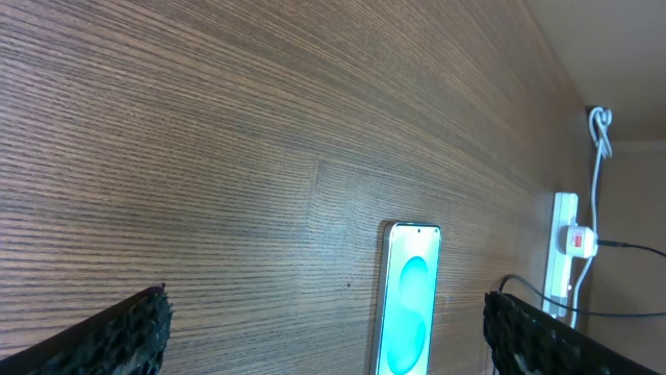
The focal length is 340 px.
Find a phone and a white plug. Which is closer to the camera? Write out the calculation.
Phone: at (412, 239), depth ~ 26.5 cm
White plug: at (581, 246), depth ~ 51.8 cm
Depths: 26.5 < 51.8
Answer: phone
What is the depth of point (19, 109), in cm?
11.5
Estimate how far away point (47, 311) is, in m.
0.121
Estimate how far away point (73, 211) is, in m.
0.125
